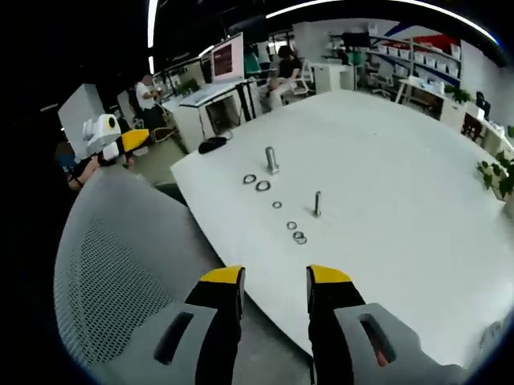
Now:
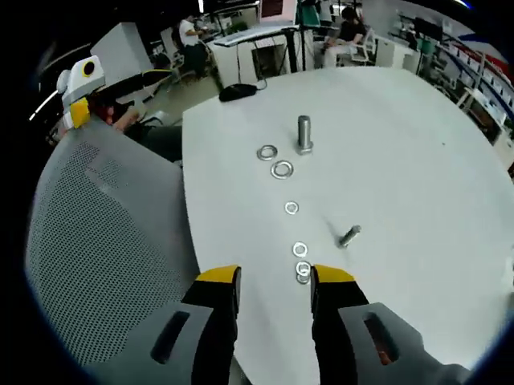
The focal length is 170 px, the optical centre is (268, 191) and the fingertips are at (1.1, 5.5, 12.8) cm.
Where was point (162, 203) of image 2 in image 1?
[178, 236]
